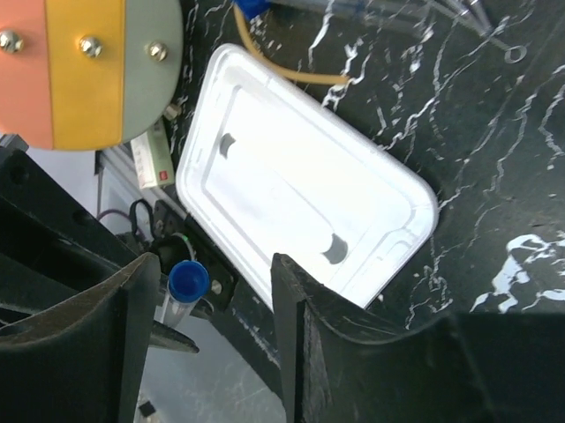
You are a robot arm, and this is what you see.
* **fingertip plane to the blue cap at column 189, row 275:** 20 millimeters
* **the blue cap at column 189, row 275 lateral side:** left
